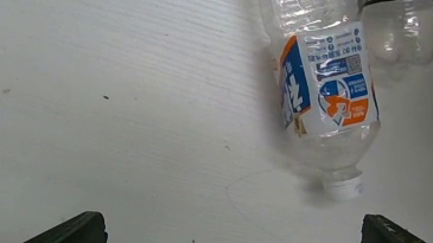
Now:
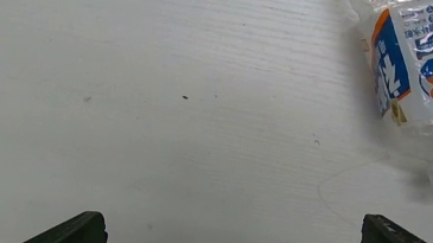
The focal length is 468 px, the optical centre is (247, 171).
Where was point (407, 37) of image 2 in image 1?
[310, 61]
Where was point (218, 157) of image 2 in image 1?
[135, 156]
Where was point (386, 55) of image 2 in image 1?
[291, 74]
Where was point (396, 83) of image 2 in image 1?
[299, 100]
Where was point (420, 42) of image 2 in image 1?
[320, 66]
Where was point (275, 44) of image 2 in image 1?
[195, 56]
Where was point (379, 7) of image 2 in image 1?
[288, 33]
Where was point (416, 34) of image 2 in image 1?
[318, 60]
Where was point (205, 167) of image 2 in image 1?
[122, 165]
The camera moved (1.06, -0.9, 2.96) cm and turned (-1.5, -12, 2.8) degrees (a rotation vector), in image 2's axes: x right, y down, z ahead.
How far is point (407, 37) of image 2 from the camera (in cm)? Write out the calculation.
Same point in image 1: (310, 61)
Lens distortion: small
Without the rotation = (310, 61) rotated by (1.5, 12, -2.8) degrees = (409, 36)
Parallax in x = 409 − 407 = 2 px, too small to triangulate
Depth ≈ 27.0 cm
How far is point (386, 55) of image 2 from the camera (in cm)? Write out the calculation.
Same point in image 1: (291, 74)
Lens distortion: small
Without the rotation = (291, 74) rotated by (1.5, 12, -2.8) degrees = (388, 52)
Parallax in y = 52 − 55 = -3 px, too small to triangulate
Depth ≈ 28.1 cm
